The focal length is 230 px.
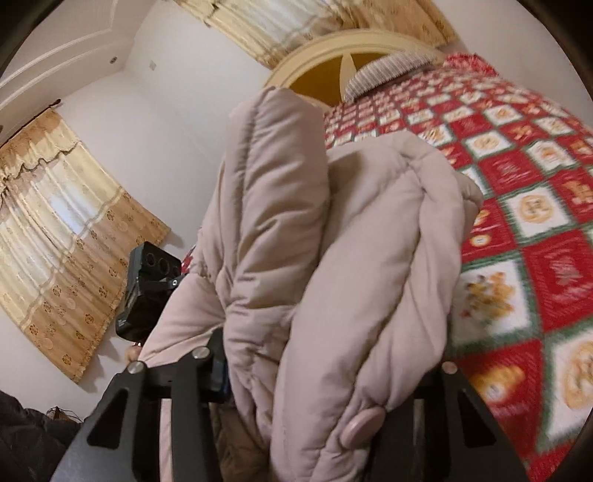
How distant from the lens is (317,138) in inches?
3.25

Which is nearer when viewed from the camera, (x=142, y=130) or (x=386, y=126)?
(x=386, y=126)

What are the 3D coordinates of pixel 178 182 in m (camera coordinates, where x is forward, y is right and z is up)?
(1.717, -0.964, 0.608)

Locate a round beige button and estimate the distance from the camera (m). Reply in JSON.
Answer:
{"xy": [360, 426], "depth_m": 0.045}

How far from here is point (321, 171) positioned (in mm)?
81

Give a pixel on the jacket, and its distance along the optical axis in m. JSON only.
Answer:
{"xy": [334, 277], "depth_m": 0.068}

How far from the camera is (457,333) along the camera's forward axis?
143mm

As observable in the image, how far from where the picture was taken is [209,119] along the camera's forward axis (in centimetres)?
174.8

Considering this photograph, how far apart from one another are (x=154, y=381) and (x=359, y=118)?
1057mm

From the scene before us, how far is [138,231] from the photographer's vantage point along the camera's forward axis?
1.389 metres

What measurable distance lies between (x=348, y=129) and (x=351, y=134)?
11.6cm

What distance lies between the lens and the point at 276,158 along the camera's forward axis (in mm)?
77

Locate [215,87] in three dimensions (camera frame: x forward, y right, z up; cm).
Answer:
(150.0, -64.1, 142.6)

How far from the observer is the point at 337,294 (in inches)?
2.55

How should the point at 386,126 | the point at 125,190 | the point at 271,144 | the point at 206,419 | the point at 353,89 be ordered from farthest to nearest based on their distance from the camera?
the point at 125,190 → the point at 353,89 → the point at 386,126 → the point at 271,144 → the point at 206,419

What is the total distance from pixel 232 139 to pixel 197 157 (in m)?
2.172

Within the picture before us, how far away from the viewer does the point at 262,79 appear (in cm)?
139.4

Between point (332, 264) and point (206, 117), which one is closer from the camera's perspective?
point (332, 264)

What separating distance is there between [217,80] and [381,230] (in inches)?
83.08
